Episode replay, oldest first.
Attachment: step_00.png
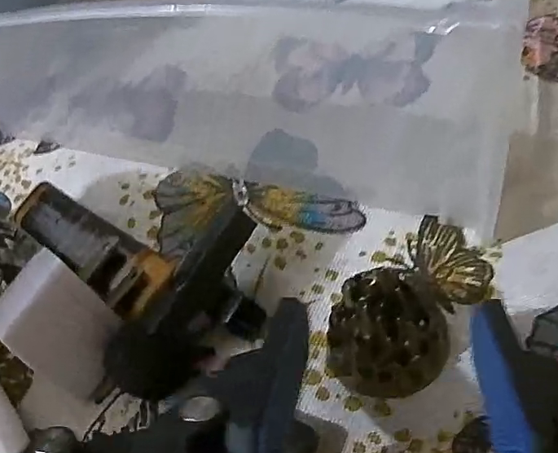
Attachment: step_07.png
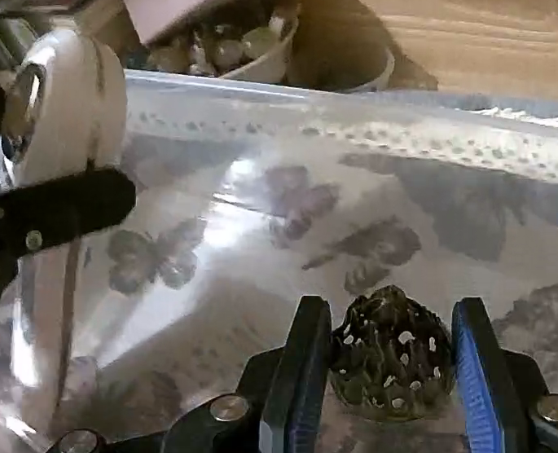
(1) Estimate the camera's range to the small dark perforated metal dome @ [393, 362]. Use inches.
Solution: ~4.3 in
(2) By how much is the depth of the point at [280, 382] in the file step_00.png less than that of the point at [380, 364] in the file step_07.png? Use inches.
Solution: 0.8 in
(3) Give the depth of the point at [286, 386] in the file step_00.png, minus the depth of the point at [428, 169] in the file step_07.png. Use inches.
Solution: -5.6 in
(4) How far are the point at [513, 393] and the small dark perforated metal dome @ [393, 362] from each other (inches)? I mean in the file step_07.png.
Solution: ~1.4 in
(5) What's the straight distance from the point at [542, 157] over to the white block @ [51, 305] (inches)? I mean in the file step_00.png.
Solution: ~6.4 in
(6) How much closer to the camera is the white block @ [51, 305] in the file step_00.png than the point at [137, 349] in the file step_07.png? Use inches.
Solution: 3.2 in
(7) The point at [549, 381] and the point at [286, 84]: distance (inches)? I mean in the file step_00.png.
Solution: ~3.8 in
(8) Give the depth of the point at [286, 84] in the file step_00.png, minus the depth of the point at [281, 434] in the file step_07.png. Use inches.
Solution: 2.2 in
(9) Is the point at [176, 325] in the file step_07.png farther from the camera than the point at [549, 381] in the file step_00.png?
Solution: Yes
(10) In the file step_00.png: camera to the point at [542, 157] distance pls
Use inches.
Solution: ~6.1 in
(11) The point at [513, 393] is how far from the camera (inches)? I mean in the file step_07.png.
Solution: ~3.1 in
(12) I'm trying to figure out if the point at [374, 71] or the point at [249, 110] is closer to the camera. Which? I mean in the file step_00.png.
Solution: The point at [374, 71]
